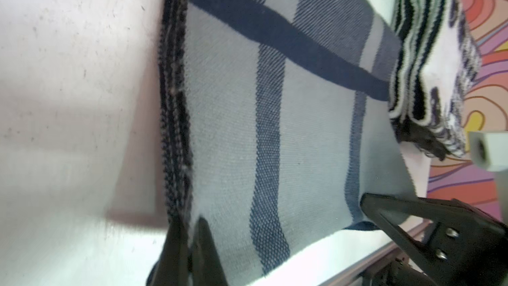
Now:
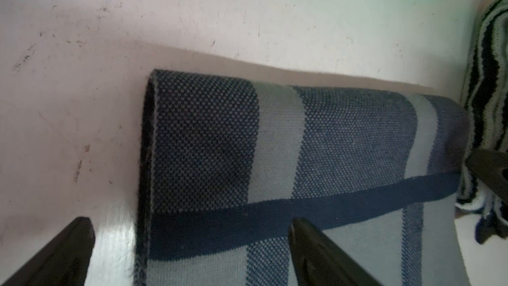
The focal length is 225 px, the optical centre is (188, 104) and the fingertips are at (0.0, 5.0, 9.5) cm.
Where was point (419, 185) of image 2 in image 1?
[366, 78]
